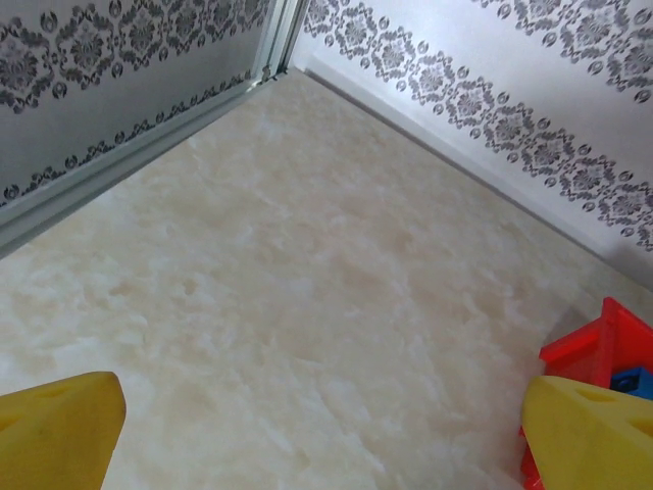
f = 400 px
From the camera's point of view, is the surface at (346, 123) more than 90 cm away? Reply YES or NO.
NO
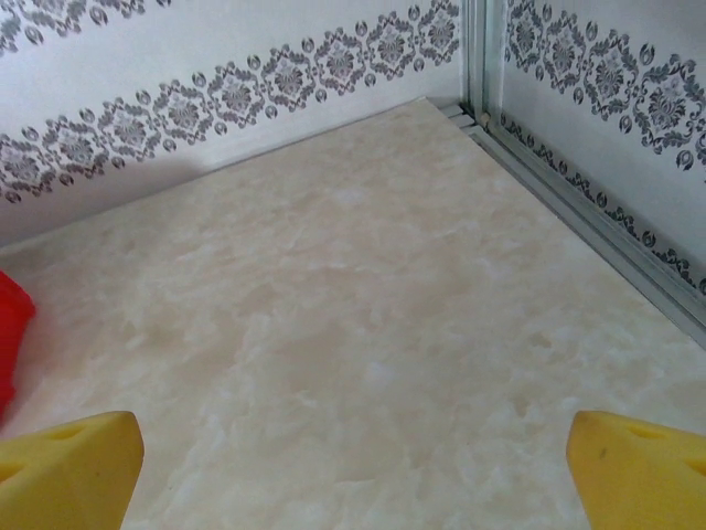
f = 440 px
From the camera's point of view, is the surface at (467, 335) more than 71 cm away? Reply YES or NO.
NO
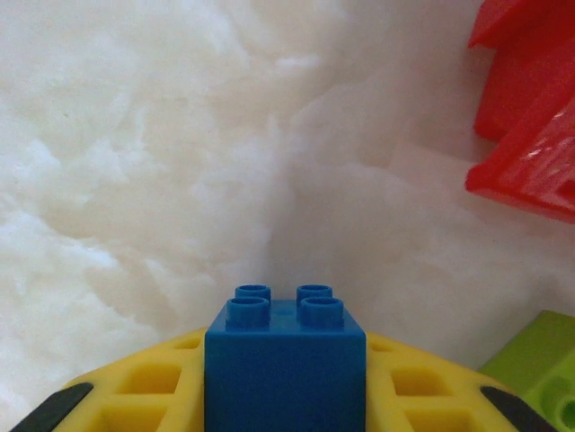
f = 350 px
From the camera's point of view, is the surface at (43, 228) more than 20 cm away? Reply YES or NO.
NO
